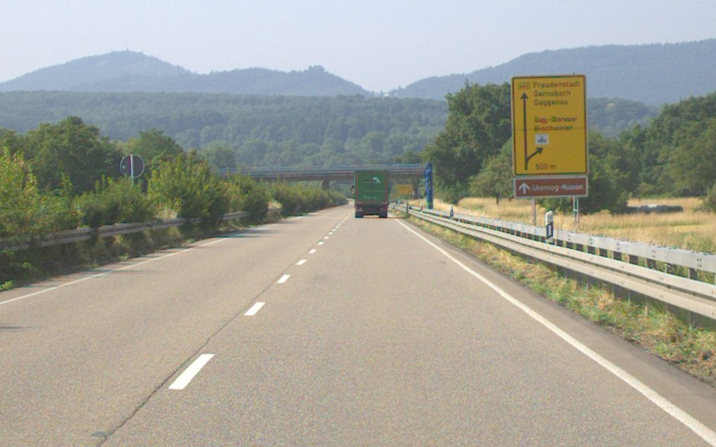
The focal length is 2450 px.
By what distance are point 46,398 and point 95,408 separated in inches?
30.0

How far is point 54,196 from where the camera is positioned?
48913mm

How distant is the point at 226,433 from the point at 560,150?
6302cm

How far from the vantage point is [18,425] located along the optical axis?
1614cm

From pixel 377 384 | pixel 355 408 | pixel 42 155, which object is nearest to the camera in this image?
pixel 355 408

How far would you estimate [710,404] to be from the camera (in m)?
17.5

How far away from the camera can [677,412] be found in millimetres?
16854

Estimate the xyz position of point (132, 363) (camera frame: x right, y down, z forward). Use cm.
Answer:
(-199, 124, 2160)

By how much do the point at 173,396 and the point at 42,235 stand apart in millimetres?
30467

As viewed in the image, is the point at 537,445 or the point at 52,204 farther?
the point at 52,204

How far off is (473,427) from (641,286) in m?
18.1

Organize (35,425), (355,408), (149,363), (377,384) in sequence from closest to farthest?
(35,425), (355,408), (377,384), (149,363)

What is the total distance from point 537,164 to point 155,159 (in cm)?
1216

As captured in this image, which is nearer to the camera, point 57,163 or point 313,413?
point 313,413

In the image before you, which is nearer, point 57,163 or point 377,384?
point 377,384

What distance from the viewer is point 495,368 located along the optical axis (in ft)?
68.6

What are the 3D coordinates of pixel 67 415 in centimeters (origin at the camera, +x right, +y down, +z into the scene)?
(-197, 130, 1658)

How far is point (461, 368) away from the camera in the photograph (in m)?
20.9

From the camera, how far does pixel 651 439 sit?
49.4 feet

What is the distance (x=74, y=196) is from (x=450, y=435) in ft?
133

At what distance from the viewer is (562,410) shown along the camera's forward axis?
17163 mm

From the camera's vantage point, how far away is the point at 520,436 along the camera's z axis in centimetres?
1543

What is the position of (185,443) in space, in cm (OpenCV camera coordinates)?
(-106, 135, 1503)
